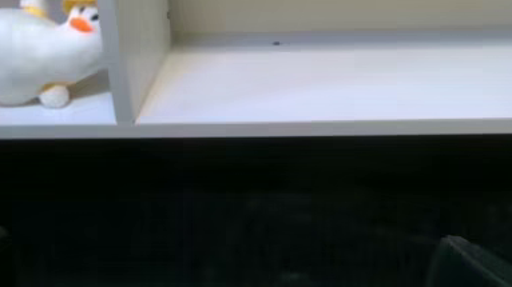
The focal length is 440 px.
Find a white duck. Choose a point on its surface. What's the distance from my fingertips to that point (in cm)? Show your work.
Where the fingertips would meet: pixel (224, 238), depth ≈ 9.9 cm
White duck: pixel (34, 55), depth ≈ 32.1 cm
Forward = object depth - fingertip depth = 32.1 - 9.9 = 22.2 cm
Right of the fingertips ≈ -13.9 cm
Down from the fingertips ≈ -6.6 cm
Distance = √(forward² + right² + down²) = √(22.2² + (-13.9)² + (-6.6)²) = 27.0 cm
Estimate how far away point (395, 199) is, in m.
0.35
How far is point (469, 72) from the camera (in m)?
0.37
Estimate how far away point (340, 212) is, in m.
0.34
